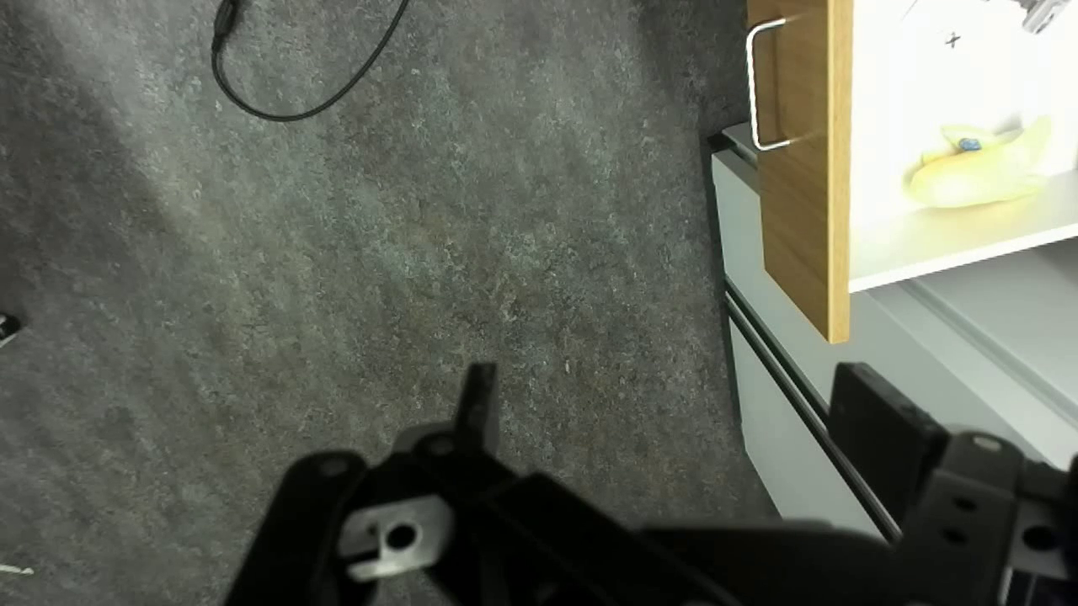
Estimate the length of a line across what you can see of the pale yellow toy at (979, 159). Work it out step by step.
True size: about 7.0 cm
Opposite edges: (976, 129), (984, 203)
Size in the image = sqrt((984 - 976)^2 + (203 - 129)^2) = 74 px
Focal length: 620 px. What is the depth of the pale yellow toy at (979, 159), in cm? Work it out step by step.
Depth = focal length * true size / size in the image = 620 * 7.0 / 74 = 58.6 cm
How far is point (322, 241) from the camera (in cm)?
145.2
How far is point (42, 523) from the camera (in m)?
1.857
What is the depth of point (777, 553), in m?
0.090
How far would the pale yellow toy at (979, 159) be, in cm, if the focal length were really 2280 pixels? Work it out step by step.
Depth = focal length * true size / size in the image = 2280 * 7.0 / 74 = 215.7 cm
